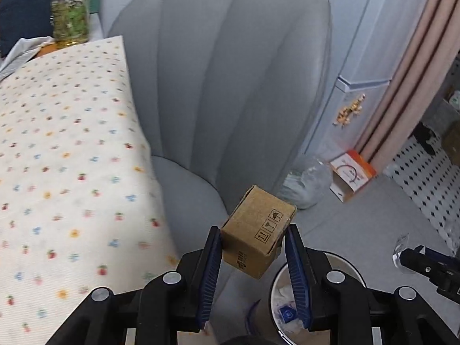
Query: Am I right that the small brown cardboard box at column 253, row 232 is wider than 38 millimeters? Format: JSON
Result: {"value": false}
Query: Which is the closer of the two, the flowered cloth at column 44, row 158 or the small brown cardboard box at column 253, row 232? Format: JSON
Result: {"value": "small brown cardboard box"}
